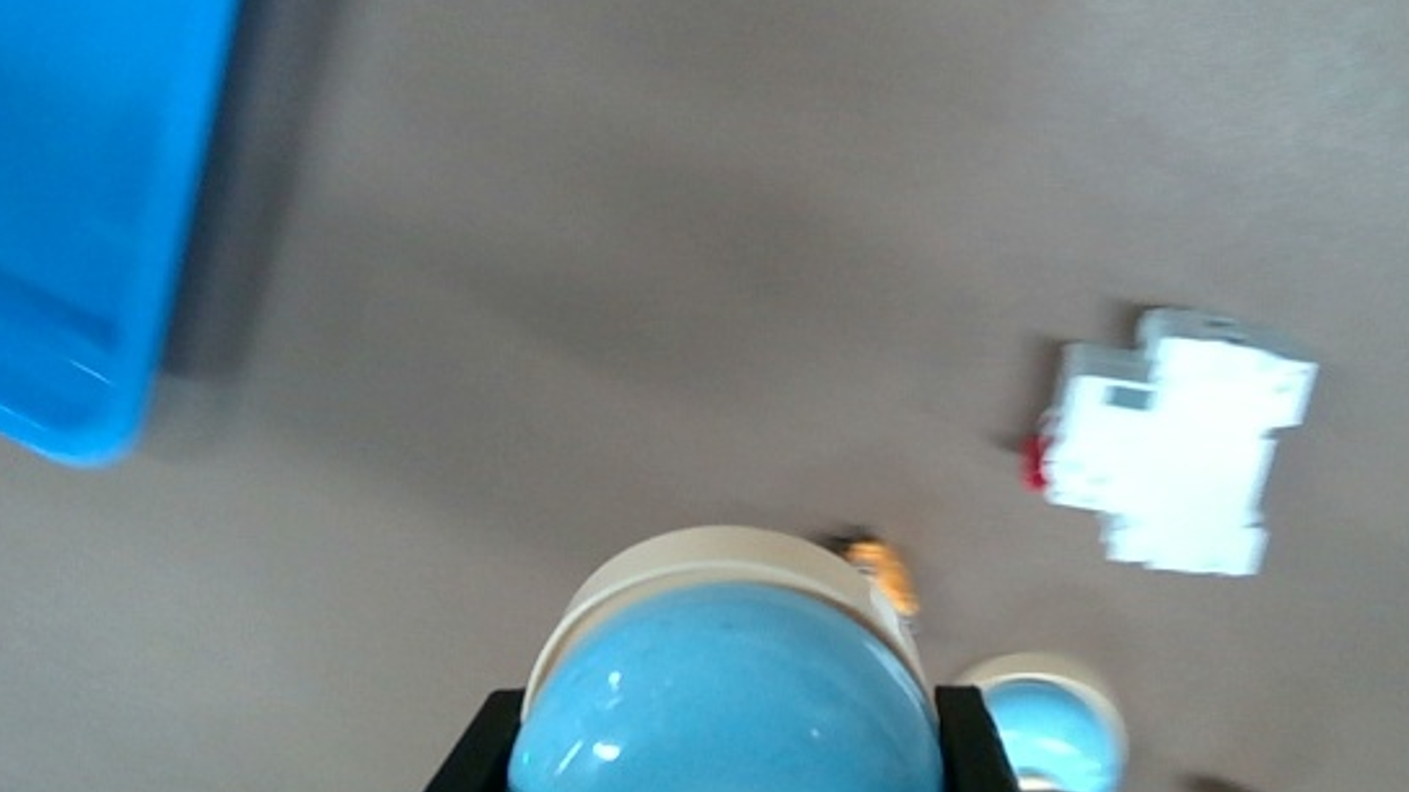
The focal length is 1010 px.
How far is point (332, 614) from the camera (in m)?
0.438
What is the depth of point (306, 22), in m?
0.351
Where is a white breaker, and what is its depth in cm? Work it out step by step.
Position in the image: (1161, 443)
Endpoints: (1056, 405), (1267, 467)
Apparent size = √((1267 - 1056)² + (467 - 405)²) = 220 px
Physical size ≈ 6.6 cm
Distance from the camera = focal length × physical size / apparent size = 1010 × 6.6 / 220 = 30.3 cm
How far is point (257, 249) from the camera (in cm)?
38.5
